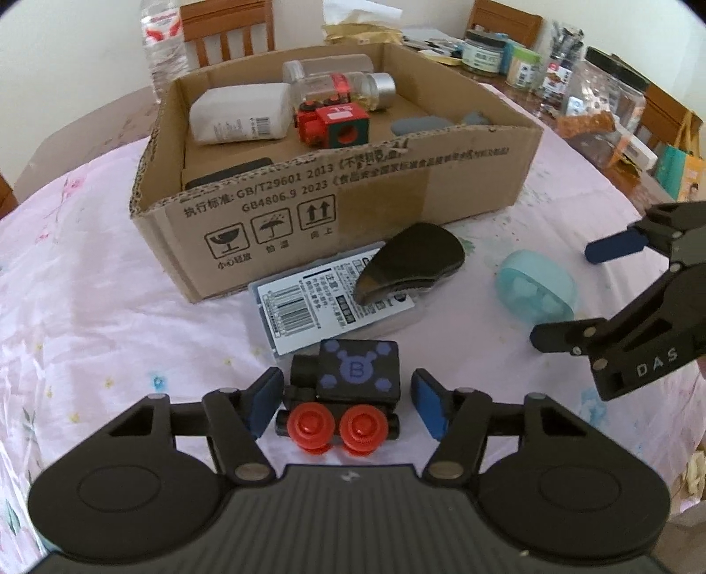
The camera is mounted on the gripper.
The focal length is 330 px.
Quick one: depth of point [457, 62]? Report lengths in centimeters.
46.0 centimetres.
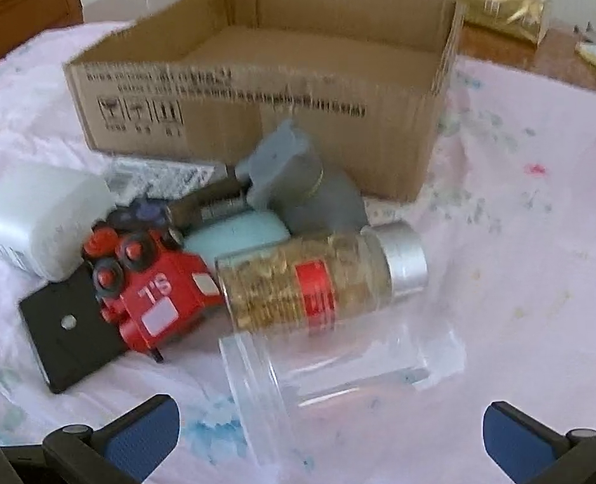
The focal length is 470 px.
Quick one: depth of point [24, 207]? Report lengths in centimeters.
23.1 centimetres.
